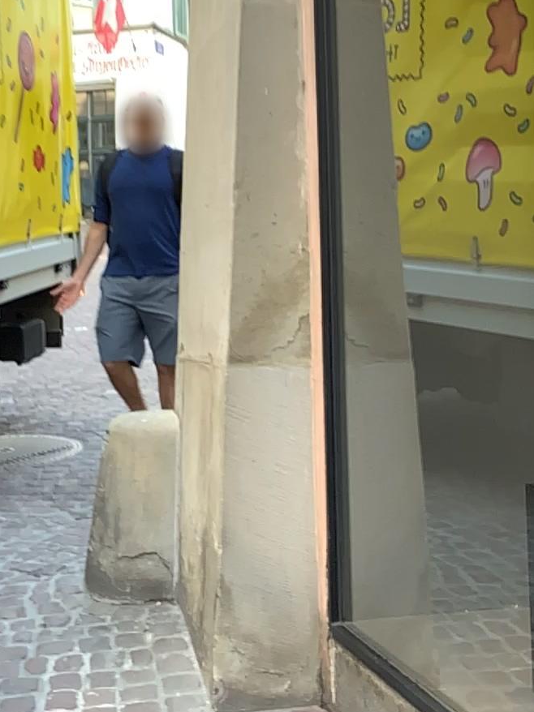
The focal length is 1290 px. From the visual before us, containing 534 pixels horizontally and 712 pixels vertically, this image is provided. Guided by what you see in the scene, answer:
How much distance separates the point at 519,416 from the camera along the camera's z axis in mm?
3220

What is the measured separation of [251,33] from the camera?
3.25 metres

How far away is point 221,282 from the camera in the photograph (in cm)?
344

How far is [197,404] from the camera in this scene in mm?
3648

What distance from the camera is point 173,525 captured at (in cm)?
371

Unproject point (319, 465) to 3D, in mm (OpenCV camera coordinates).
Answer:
(127, 263, 3162)

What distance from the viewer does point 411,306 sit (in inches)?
125

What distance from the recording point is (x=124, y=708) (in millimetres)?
3130

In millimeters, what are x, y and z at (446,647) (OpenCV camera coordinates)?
(375, 605, 2740)

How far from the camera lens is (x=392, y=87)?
3.18 metres

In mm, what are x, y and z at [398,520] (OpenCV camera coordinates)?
(313, 388, 3112)

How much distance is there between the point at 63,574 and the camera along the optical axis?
4110mm
